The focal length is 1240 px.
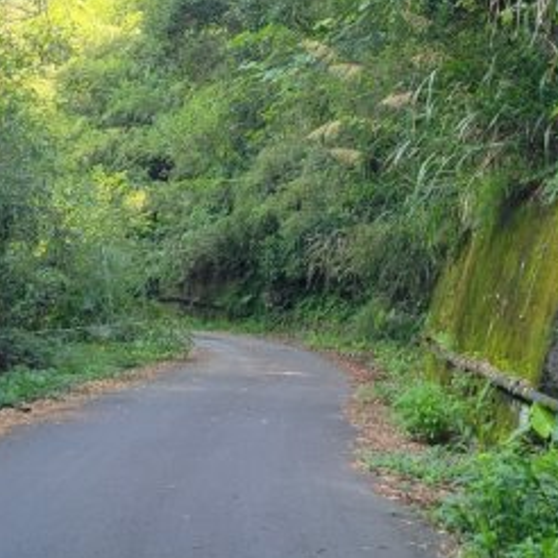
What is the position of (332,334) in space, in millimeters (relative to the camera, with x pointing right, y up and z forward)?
(1101, -1146, 26848)

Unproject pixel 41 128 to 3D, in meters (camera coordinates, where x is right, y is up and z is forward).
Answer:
(-3.33, 2.11, 17.13)

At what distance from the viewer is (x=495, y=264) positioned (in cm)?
1211

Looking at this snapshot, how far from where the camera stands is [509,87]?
33.9 feet

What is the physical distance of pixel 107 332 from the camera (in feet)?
68.5

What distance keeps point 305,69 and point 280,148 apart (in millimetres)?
9117

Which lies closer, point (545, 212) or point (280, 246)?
point (545, 212)

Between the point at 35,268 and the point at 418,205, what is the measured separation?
6.78m

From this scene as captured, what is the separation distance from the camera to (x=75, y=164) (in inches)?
907

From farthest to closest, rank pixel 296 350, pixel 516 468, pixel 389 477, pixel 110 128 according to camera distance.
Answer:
pixel 110 128, pixel 296 350, pixel 389 477, pixel 516 468

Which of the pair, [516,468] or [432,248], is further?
[432,248]

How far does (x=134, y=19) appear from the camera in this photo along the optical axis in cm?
2837

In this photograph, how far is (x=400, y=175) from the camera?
16.5 meters

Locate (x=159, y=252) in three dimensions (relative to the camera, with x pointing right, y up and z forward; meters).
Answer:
(-2.58, 0.56, 26.84)

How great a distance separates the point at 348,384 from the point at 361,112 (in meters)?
4.64

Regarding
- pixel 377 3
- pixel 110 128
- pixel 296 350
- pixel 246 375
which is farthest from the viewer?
pixel 110 128

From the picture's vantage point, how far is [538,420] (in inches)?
351

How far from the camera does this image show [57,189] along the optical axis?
1868 cm

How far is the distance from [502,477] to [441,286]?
8883 mm

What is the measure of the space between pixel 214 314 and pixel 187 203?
16.3 feet

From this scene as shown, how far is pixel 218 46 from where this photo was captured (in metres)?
23.3

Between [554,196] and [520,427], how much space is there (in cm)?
203
